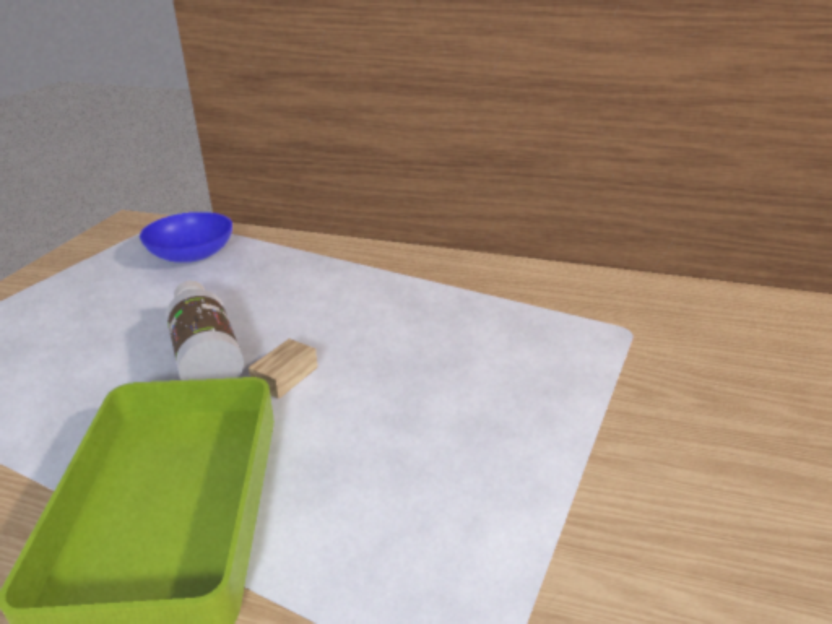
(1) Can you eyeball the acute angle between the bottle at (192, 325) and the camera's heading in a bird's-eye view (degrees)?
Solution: 24
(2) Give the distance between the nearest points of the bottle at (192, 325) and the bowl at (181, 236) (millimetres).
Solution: 95
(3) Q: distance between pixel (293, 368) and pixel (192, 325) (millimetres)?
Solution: 91
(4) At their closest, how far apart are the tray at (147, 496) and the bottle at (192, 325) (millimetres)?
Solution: 17
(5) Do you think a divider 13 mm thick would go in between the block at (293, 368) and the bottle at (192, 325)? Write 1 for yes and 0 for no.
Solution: 0
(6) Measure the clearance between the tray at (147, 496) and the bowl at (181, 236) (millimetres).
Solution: 243
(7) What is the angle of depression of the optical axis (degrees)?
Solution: 32
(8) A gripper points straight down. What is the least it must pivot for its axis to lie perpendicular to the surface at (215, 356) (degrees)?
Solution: 90
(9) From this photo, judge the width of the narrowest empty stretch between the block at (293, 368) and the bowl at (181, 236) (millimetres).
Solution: 211
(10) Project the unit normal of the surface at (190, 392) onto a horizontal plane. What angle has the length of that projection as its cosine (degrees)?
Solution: 0
